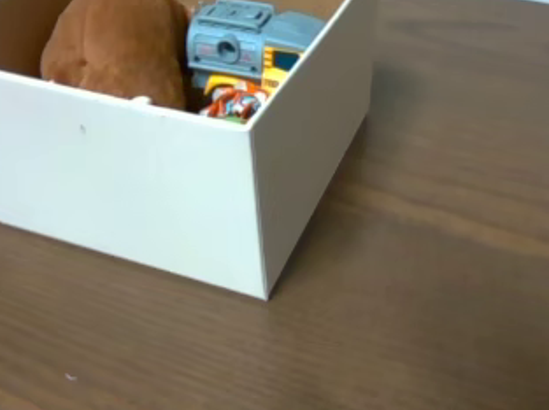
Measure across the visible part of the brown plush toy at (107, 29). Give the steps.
Real span ≈ 7.1 cm
Endpoints: (58, 18), (184, 47)
Span in pixels = sqrt((184 - 58)^2 + (47 - 18)^2) = 129 px
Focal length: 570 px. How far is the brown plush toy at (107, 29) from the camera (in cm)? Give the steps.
Distance = focal length * real span / span in pixels = 570 * 7.1 / 129 = 31.4 cm
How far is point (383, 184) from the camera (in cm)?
34.8
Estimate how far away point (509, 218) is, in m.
0.332
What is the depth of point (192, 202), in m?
0.245
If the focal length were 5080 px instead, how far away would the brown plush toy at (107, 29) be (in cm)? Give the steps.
Distance = focal length * real span / span in pixels = 5080 * 7.1 / 129 = 279.6 cm
